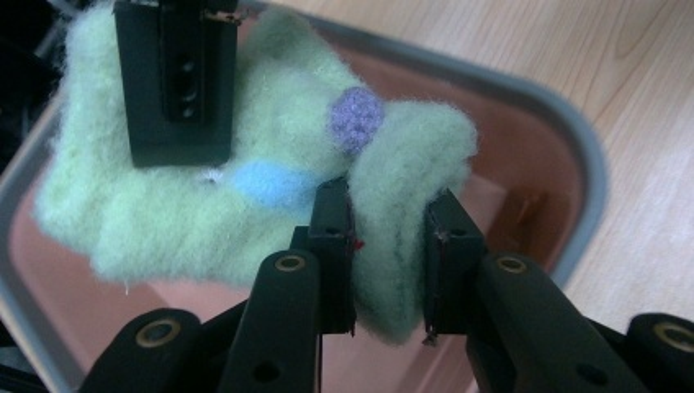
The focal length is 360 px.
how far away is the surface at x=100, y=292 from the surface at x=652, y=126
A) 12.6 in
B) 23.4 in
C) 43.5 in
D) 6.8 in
A) 12.6 in
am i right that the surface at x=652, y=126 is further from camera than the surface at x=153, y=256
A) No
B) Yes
B) Yes
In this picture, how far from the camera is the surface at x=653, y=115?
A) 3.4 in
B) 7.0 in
B) 7.0 in
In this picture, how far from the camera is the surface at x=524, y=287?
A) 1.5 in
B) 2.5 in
B) 2.5 in
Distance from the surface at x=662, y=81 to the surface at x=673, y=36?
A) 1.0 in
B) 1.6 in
A) 1.0 in
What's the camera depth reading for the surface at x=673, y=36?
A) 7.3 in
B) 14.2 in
A) 7.3 in
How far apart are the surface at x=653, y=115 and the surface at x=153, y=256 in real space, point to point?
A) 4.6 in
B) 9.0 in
B) 9.0 in
